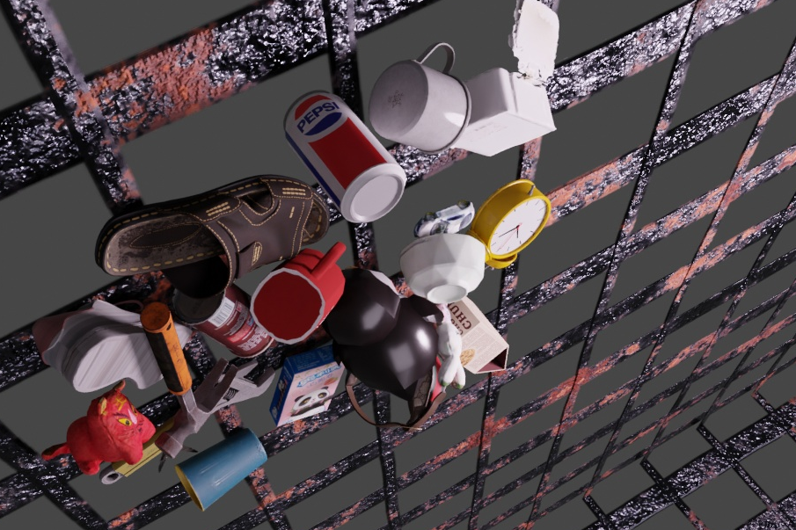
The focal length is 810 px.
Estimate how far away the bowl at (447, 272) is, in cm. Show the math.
Endpoints: (399, 266), (485, 266)
Actual size ≈ 11.4 cm
Size in the image = 485 − 399 = 86 px
Depth = focal length × actual size ÷ size in the image = 810 × 11.4 ÷ 86 = 107.4 cm
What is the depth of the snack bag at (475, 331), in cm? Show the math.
Endpoints: (467, 297), (485, 373)
Actual size ≈ 12.1 cm
Size in the image = √((485 − 467)² + (373 − 297)²) = 78 px
Depth = focal length × actual size ÷ size in the image = 810 × 12.1 ÷ 78 = 125.7 cm
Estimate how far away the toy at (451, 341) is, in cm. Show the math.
Endpoints: (445, 304), (447, 386)
Actual size ≈ 11.3 cm
Size in the image = √((447 − 445)² + (386 − 304)²) = 82 px
Depth = focal length × actual size ÷ size in the image = 810 × 11.3 ÷ 82 = 111.6 cm
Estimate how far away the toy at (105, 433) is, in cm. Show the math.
Endpoints: (124, 380), (48, 460)
Actual size ≈ 13.5 cm
Size in the image = √((124 − 48)² + (460 − 380)²) = 110 px
Depth = focal length × actual size ÷ size in the image = 810 × 13.5 ÷ 110 = 99.4 cm
